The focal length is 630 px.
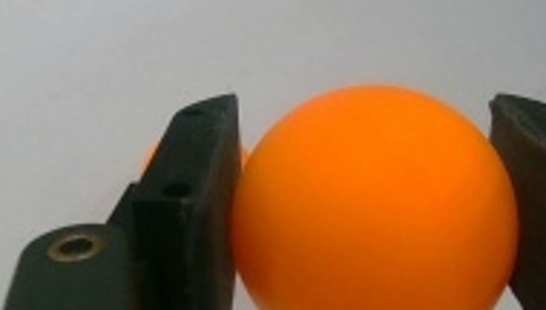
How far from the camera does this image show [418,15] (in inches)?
12.85

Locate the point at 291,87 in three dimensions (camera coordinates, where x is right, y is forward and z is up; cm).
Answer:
(0.9, 28.7, 3.0)

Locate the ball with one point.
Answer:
[372, 228]

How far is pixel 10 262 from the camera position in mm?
225

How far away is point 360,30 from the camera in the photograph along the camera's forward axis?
12.46 inches

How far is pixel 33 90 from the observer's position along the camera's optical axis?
0.933ft

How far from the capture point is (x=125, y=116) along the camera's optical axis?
27.4cm

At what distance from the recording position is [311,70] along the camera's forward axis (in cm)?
29.5

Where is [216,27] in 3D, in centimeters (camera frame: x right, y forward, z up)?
(-2.6, 31.5, 6.2)

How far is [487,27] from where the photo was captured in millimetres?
320

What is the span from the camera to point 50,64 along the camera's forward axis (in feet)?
0.972

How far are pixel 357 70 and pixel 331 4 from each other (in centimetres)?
5.3

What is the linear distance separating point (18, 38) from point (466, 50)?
8.50 inches
